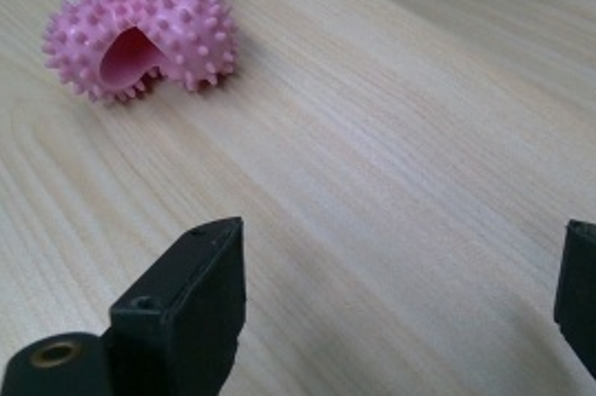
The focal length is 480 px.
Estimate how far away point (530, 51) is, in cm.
15.5
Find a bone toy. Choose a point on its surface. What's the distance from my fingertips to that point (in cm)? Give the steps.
Where the fingertips would meet: at (391, 240), depth ≈ 11.2 cm
Bone toy: at (142, 32), depth ≈ 14.1 cm
Forward = object depth - fingertip depth = 14.1 - 11.2 = 2.9 cm
Right of the fingertips ≈ -7.1 cm
Down from the fingertips ≈ -5.9 cm
Straight-line distance = √(forward² + right² + down²) = √(2.9² + (-7.1)² + (-5.9)²) = 9.7 cm
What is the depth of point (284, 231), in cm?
13.5
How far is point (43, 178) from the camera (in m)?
0.15
